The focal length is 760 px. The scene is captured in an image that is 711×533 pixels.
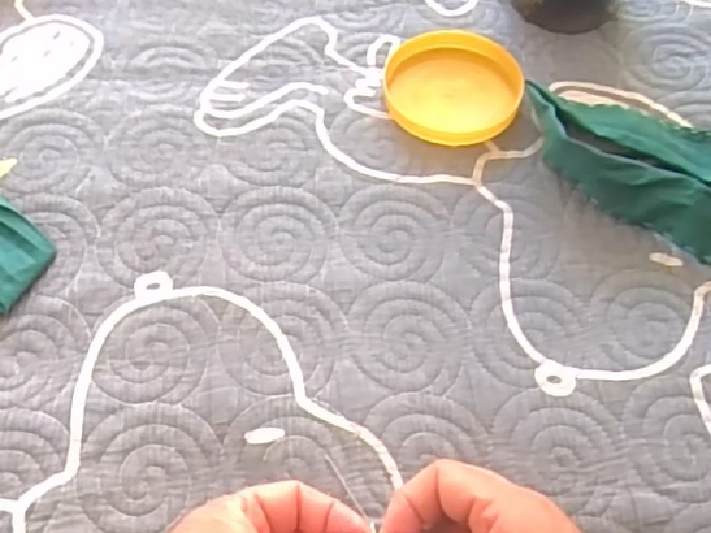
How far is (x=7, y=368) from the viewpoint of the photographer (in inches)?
14.65

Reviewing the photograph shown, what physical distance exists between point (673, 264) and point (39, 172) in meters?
0.353

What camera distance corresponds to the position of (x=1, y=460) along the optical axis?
0.346 m

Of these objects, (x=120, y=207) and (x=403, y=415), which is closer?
(x=403, y=415)

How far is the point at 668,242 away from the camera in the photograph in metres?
0.419

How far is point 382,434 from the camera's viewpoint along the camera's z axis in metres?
0.360

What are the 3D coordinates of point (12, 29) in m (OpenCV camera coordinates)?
(-0.217, -0.150, 0.488)

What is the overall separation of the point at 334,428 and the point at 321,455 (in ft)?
0.046

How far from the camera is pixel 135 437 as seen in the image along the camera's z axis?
0.356 meters

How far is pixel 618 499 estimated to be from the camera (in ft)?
1.149

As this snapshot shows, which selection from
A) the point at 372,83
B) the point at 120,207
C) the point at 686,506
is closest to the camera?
the point at 686,506

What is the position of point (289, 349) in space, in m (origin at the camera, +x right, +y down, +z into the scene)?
(-0.033, 0.041, 0.382)

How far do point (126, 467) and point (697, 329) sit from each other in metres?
0.291

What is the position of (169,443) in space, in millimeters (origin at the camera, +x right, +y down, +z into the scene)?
(-86, 82, 355)

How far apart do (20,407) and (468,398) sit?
0.213 m

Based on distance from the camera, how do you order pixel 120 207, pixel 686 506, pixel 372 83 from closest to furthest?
pixel 686 506 < pixel 120 207 < pixel 372 83

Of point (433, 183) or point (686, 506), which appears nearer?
point (686, 506)

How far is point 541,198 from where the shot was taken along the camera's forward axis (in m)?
0.433

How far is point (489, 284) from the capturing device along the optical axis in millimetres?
407

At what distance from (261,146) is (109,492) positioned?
20.6 cm

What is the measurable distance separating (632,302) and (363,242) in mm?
147

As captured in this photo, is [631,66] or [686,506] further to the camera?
[631,66]

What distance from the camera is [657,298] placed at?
402 mm
